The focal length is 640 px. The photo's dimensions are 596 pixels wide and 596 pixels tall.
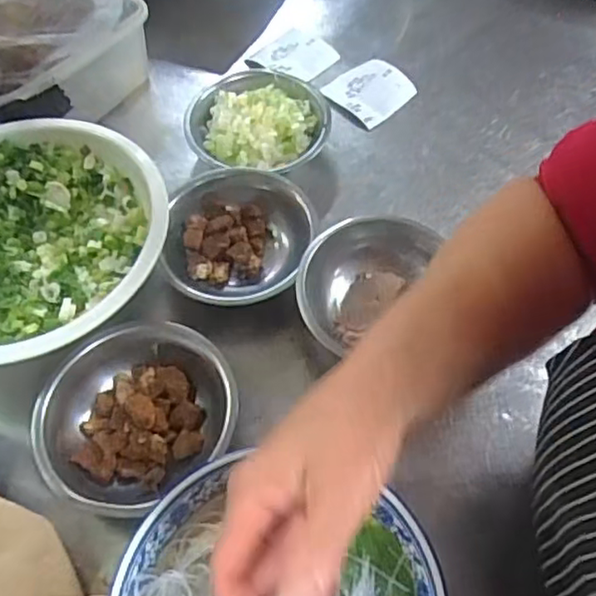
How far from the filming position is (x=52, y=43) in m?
0.55

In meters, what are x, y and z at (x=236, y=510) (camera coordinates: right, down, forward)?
(-0.025, 0.088, 0.281)

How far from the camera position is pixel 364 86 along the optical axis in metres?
0.64

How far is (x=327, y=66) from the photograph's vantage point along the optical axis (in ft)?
2.17

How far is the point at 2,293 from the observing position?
1.564 feet

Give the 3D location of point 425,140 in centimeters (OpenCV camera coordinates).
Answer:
(12.4, -15.3, 61.2)

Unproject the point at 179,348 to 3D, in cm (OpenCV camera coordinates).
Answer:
(-8.8, 3.6, 49.0)

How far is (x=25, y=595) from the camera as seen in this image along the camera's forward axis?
1.340 ft

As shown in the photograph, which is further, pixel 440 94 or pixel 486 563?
pixel 440 94

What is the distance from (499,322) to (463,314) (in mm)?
33

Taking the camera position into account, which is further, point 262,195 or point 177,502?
point 262,195

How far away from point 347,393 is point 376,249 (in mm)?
246

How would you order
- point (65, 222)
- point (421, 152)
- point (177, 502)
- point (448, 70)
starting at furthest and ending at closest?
point (448, 70) > point (421, 152) > point (65, 222) > point (177, 502)

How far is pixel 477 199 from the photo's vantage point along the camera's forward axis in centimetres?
57.7

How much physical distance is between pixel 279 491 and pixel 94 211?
34.7 cm

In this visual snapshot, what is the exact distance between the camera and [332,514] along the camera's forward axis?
0.26 metres

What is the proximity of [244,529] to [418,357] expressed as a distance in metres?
0.11

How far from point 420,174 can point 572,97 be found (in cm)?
20.4

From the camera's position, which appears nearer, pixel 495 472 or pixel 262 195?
pixel 495 472

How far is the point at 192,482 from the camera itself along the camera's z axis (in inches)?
14.96

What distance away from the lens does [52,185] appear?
0.54 m

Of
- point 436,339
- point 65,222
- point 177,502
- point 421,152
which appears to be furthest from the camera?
point 421,152

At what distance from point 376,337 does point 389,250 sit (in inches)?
8.55
